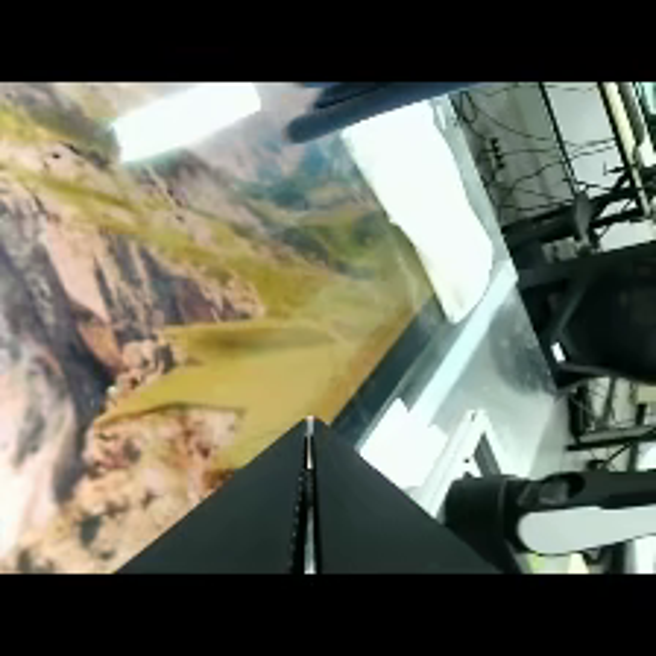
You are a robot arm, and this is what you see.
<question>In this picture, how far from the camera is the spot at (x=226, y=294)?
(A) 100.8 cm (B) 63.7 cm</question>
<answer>B</answer>
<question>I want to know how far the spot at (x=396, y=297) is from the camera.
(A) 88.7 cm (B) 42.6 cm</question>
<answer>A</answer>
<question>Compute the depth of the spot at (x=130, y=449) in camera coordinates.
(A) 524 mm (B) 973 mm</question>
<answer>A</answer>
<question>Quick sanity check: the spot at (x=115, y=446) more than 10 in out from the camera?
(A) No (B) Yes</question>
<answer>B</answer>
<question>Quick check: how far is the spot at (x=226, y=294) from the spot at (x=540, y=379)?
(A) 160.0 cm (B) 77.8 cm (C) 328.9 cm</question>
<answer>B</answer>
